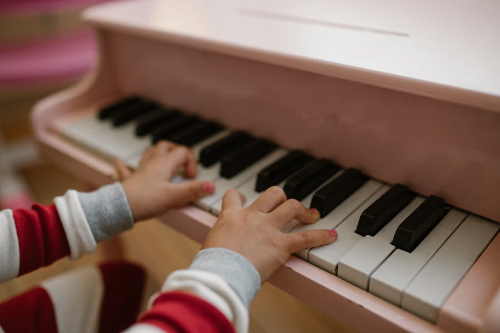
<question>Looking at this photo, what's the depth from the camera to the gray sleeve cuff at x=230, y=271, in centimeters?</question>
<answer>53.8 centimeters.</answer>
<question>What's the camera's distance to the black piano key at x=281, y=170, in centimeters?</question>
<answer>65.7 centimeters.</answer>
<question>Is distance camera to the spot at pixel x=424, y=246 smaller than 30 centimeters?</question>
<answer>No.</answer>
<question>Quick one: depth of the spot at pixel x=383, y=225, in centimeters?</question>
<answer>58.7 centimeters.</answer>
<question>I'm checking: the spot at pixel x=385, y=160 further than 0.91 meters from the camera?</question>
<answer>No.</answer>
